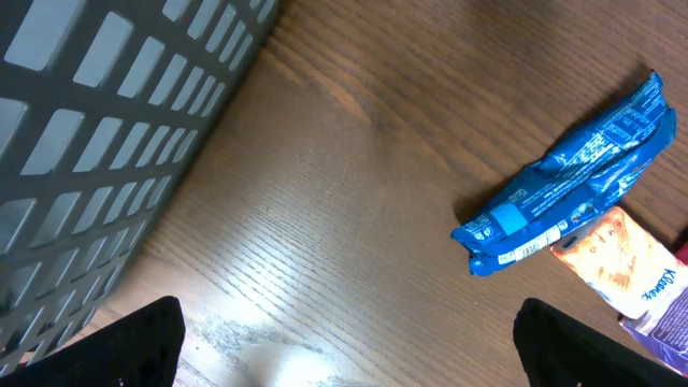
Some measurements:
Prompt: Need to know if the spot at pixel (127,370) is further from the camera than the spot at pixel (83,143). Answer yes or no.
Response: No.

Prompt: What is the distance between the camera and the spot at pixel (175,295)?
Response: Approx. 296 millimetres.

Prompt: Guess how far the spot at pixel (319,337) is from the lens.
Response: Approx. 294 millimetres.

Prompt: Depth to the spot at pixel (285,120), please.
Response: Approx. 283 millimetres.

Prompt: Is the spot at pixel (283,66) out past 390 millimetres from the camera? Answer yes or no.
Response: No.

Prompt: What's the as-the-crow-flies distance from the spot at pixel (319,337) to the spot at pixel (285,120)?
Response: Approx. 182 millimetres.

Prompt: Estimate the real-world distance between the spot at pixel (175,295) and the spot at pixel (283,66).
Response: Approx. 212 millimetres.

Prompt: the depth at the spot at pixel (216,251)?
Response: Approx. 292 millimetres.

